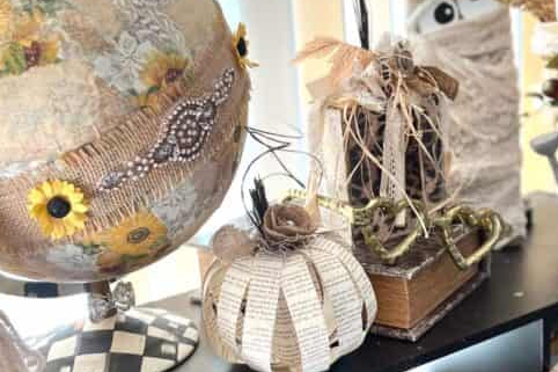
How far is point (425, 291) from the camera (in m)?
0.96
